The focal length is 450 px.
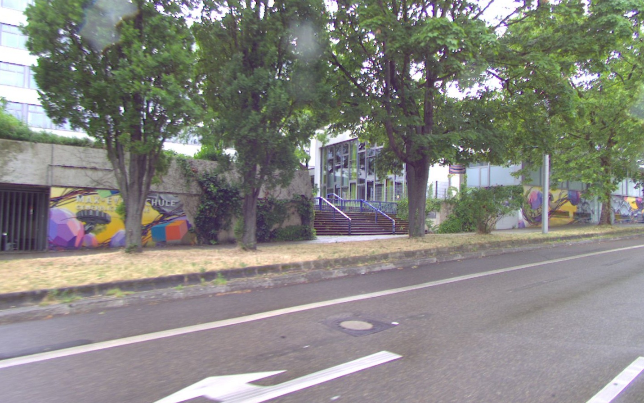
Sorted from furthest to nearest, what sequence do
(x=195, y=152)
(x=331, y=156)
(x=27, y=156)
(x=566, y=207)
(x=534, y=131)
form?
(x=331, y=156) → (x=566, y=207) → (x=195, y=152) → (x=534, y=131) → (x=27, y=156)

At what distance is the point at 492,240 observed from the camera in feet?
54.4

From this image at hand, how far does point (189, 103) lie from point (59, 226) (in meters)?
9.74

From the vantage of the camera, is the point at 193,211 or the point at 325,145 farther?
the point at 325,145

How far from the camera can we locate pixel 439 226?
29900 mm

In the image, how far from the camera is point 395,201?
108ft

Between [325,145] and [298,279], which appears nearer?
[298,279]

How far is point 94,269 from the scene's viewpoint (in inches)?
328

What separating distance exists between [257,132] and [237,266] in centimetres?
328

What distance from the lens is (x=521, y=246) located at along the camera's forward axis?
16633 millimetres

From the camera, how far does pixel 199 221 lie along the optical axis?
1907cm

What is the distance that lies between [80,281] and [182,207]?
38.1 ft

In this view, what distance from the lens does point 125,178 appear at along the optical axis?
1199cm

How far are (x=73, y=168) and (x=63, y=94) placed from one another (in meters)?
6.58

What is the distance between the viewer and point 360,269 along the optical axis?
10633 mm

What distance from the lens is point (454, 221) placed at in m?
30.3

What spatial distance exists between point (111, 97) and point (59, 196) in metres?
7.28

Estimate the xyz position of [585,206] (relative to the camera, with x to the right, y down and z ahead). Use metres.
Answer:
(21.40, 0.36, 38.28)

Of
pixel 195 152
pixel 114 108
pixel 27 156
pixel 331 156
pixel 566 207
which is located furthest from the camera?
pixel 331 156

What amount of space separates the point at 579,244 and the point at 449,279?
12.3m

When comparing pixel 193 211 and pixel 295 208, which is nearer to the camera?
pixel 193 211

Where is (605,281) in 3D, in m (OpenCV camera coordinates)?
(5.98, 1.62, 9.96)

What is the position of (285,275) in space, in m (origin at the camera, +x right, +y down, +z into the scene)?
(-0.77, 1.47, 9.18)
